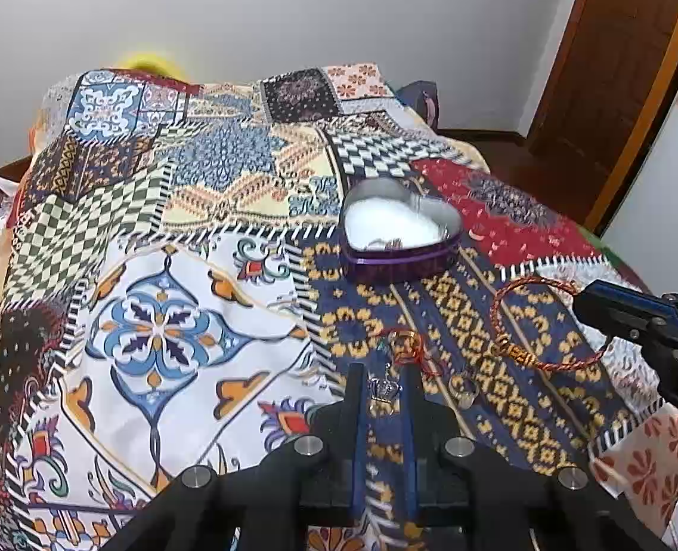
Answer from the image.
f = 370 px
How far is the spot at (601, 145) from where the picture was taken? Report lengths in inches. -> 57.0 inches
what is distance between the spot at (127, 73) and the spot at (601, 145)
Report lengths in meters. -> 1.996 meters
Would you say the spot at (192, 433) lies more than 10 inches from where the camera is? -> no
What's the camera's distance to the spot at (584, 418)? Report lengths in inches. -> 7.2 inches
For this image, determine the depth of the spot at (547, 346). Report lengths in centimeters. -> 22.7 centimeters
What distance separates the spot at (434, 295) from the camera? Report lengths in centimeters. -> 26.3 centimeters
